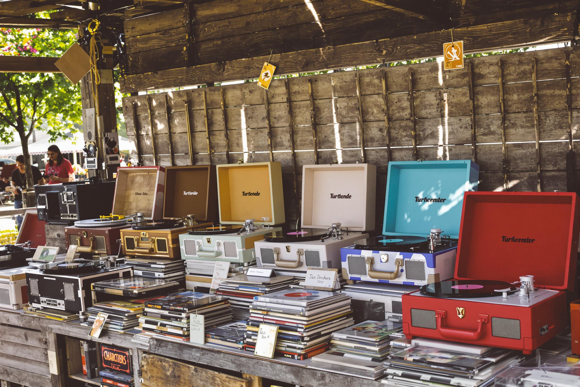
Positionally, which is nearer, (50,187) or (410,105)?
(410,105)

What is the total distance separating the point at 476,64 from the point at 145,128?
9.59 ft

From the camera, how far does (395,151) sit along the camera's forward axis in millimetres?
3648

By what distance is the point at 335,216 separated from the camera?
3.68 m

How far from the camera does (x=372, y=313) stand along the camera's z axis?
2.84m

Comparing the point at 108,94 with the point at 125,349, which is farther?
the point at 108,94

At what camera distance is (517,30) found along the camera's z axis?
311cm

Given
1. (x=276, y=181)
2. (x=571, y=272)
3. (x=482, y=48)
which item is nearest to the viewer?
(x=571, y=272)

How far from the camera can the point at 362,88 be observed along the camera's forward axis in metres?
3.72

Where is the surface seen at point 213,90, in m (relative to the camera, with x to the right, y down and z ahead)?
(-0.61, -0.83, 4.48)

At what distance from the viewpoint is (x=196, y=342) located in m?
2.88

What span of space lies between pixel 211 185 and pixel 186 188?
0.36 metres

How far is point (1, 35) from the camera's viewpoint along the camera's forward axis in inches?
434

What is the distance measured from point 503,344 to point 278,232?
1965 millimetres

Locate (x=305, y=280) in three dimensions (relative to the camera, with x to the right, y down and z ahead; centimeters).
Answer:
(8, 48, 308)

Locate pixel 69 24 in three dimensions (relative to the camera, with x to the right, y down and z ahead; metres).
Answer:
(-2.19, -1.68, 5.55)

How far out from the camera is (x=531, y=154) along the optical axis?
3.17 m

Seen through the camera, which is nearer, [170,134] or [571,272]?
[571,272]

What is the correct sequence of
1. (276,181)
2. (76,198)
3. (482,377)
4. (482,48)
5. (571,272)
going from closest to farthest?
(482,377) → (571,272) → (482,48) → (276,181) → (76,198)

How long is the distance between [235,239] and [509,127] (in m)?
1.75

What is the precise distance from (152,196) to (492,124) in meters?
2.74

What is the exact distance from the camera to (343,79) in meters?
3.79

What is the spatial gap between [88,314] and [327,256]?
1643 millimetres
